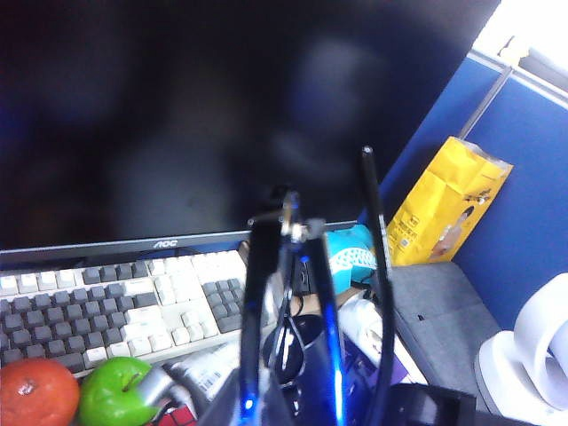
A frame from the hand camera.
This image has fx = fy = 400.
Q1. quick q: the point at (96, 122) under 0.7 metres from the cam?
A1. Yep

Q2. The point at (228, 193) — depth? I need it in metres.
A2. Approximately 0.415 metres

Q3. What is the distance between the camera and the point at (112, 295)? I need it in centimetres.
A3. Approximately 49.0 centimetres

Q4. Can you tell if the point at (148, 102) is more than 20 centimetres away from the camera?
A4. Yep

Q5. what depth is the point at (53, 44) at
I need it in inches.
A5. Approximately 9.5 inches

